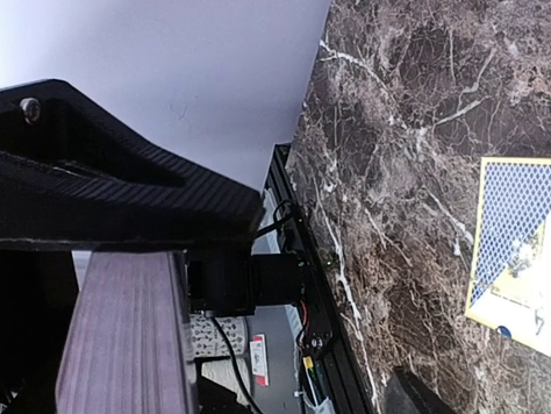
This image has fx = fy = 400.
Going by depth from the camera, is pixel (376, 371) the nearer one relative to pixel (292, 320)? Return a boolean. True
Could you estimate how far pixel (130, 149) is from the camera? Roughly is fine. About 85 millimeters.
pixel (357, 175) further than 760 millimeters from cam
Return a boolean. False
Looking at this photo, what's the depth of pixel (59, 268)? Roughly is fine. About 123 millimeters.
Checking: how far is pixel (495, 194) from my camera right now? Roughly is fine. About 187 millimeters.
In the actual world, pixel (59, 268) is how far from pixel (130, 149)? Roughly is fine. About 66 millimeters.
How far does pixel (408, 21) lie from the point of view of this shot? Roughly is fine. About 280 millimeters.
